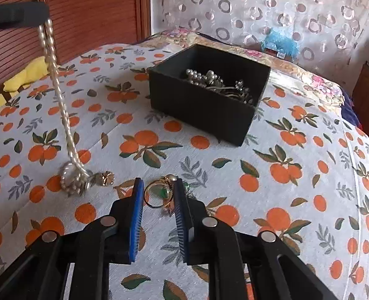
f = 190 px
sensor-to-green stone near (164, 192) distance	17 cm
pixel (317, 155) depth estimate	22 cm
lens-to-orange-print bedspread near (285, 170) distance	20 cm
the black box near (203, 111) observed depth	21 cm
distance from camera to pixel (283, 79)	99 cm
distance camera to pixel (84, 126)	22 cm
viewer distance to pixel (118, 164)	19 cm
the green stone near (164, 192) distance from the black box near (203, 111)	10 cm
